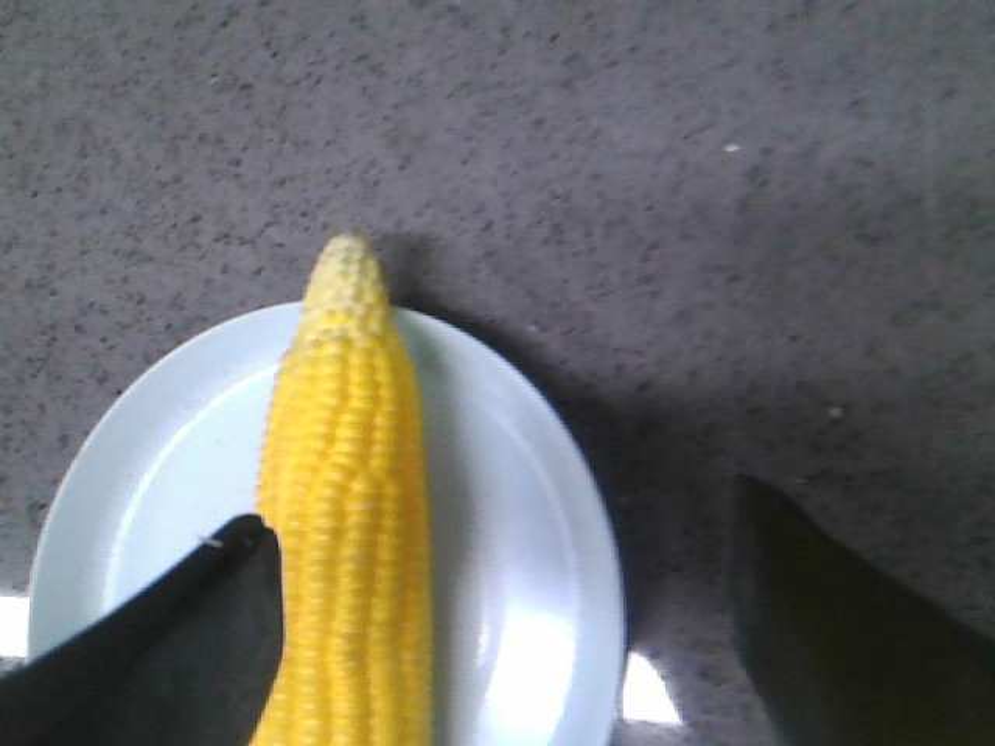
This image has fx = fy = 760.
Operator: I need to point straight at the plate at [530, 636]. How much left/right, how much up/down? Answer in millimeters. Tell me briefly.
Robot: 7 mm right and 80 mm down.
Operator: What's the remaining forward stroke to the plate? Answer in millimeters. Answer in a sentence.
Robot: It's 78 mm.
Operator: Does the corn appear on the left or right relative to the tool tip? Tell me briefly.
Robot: Confirmed: left.
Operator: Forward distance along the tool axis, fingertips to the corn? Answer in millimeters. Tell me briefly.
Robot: 65 mm forward.
